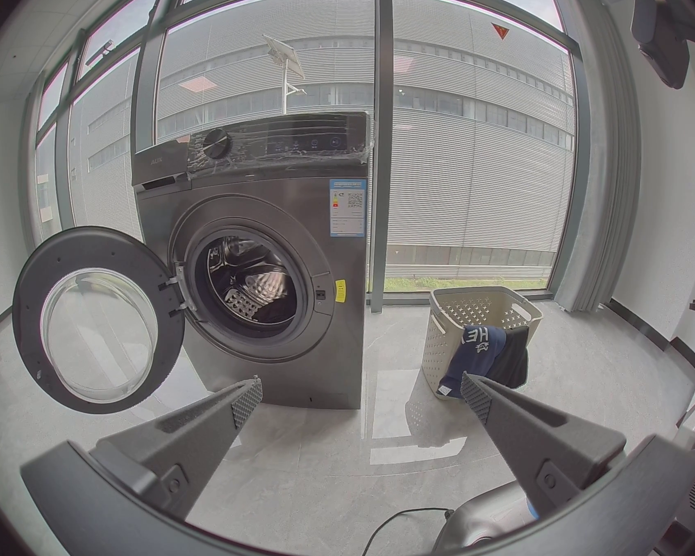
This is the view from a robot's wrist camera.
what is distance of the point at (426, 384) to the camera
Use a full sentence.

From the viewpoint of this photo, the point at (426, 384) is 29.5 inches away.

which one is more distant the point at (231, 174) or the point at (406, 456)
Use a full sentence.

When the point at (231, 174) and the point at (406, 456) are compared by camera distance, the farther is the point at (406, 456).

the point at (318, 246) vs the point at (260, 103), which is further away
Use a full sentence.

Between the point at (318, 246) and the point at (260, 103), the more distant from the lens is the point at (260, 103).

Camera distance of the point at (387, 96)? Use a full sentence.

The point at (387, 96) has a depth from the camera of 30.1 inches.

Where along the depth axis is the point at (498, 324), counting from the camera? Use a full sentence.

Measured from the camera, the point at (498, 324) is 30.0 inches away.

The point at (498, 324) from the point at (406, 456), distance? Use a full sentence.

The straight-line distance between the point at (498, 324) and the point at (406, 456) is 24.7 inches.

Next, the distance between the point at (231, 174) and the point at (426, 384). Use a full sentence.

The Euclidean distance from the point at (231, 174) to the point at (426, 384) measures 35.5 inches.

